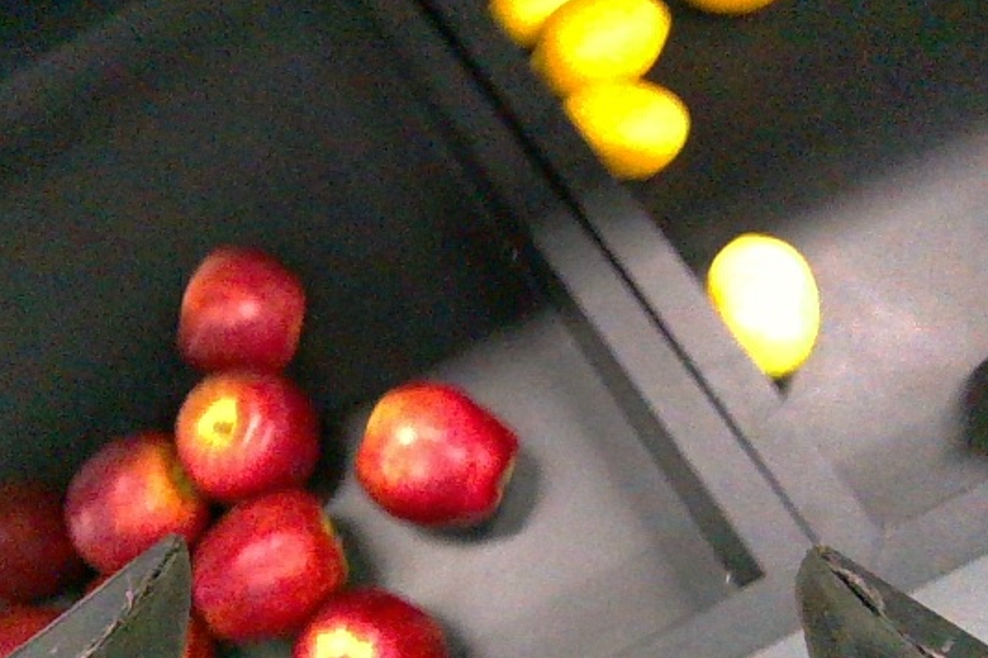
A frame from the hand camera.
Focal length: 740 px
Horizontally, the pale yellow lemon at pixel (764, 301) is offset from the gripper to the right.
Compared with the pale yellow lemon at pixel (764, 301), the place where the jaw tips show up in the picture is lower.
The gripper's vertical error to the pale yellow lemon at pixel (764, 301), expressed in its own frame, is 7.4 cm down.
